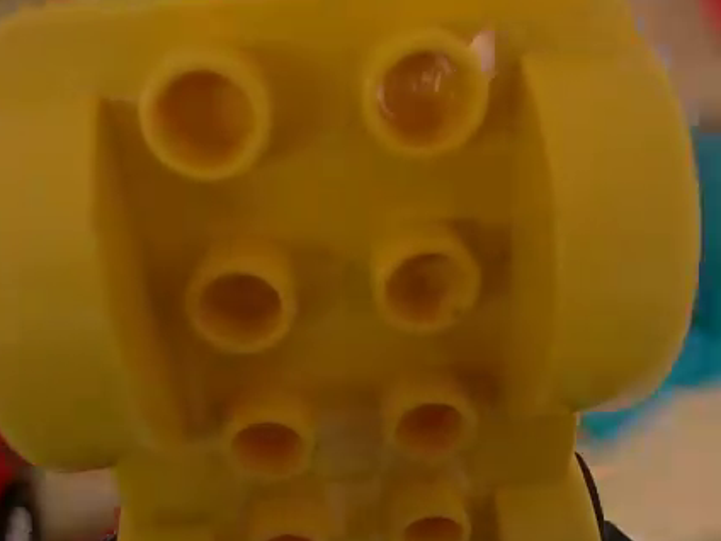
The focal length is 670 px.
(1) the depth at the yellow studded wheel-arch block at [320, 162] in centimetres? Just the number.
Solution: 6
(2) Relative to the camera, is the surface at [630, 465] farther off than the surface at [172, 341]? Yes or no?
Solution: Yes.
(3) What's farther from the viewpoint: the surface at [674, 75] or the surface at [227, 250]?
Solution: surface at [674, 75]
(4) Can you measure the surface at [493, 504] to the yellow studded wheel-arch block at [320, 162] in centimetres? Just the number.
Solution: 4
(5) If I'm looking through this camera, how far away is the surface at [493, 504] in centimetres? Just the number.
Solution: 8
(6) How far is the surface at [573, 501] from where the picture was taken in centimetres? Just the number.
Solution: 8
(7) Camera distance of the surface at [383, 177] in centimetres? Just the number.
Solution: 6
